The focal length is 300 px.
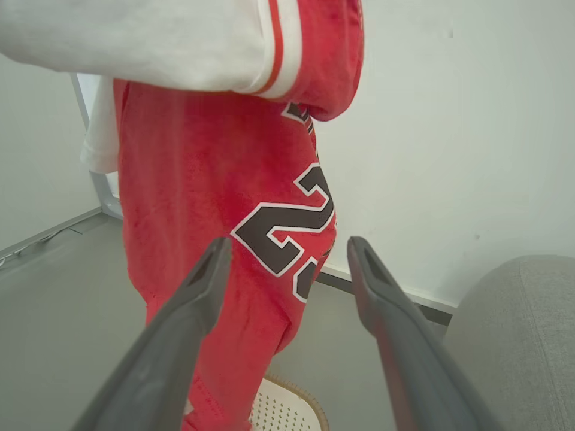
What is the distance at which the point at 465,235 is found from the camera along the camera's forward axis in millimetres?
574

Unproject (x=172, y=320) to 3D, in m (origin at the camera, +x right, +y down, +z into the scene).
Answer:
(-0.029, 0.027, 0.073)

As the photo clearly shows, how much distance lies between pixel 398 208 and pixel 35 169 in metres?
0.91

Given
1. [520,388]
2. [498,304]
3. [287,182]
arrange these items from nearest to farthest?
[287,182] → [520,388] → [498,304]

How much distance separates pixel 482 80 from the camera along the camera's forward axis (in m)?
0.47

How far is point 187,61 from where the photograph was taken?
11.7cm

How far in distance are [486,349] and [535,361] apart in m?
0.07

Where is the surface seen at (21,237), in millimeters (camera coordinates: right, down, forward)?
(-702, 59, 774)

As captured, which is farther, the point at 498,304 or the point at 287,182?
the point at 498,304

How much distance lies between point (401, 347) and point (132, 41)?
13.2 centimetres

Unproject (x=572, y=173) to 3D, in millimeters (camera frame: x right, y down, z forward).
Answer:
(470, -71, 450)

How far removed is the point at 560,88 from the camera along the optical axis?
0.42 metres

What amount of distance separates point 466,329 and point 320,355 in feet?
1.05

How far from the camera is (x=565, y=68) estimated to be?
40.8 centimetres

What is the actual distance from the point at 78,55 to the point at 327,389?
2.063 feet

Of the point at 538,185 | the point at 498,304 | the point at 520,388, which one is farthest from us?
the point at 538,185

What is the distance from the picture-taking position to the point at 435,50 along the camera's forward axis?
0.48m

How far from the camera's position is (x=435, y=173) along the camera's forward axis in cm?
55.6

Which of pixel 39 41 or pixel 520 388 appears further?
pixel 520 388

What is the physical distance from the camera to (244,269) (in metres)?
0.19

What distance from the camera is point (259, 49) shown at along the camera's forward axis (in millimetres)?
122

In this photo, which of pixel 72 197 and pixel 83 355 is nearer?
pixel 83 355

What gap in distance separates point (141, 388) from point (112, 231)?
1.13m
